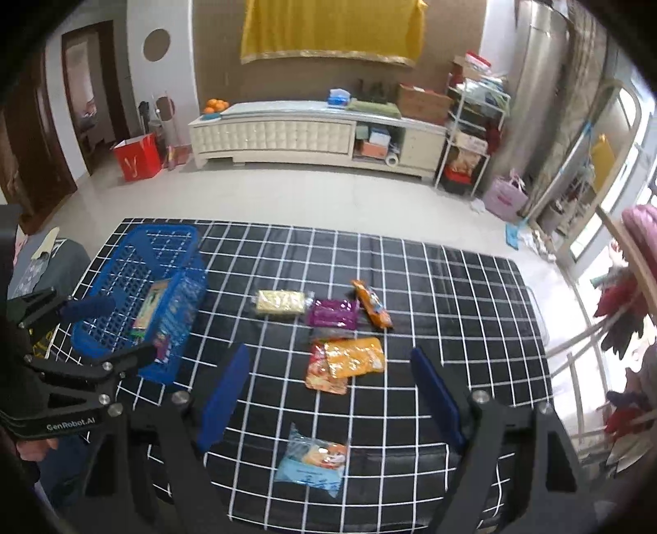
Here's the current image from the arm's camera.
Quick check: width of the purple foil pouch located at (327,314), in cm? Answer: Around 4.6 cm.
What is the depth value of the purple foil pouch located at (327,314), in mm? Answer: Around 392 mm.
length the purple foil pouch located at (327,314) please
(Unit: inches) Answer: Around 2.9 in.
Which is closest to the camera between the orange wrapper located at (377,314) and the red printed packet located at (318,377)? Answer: The red printed packet.
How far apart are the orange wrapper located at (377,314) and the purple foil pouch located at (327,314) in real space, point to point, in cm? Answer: Around 8.5 cm.
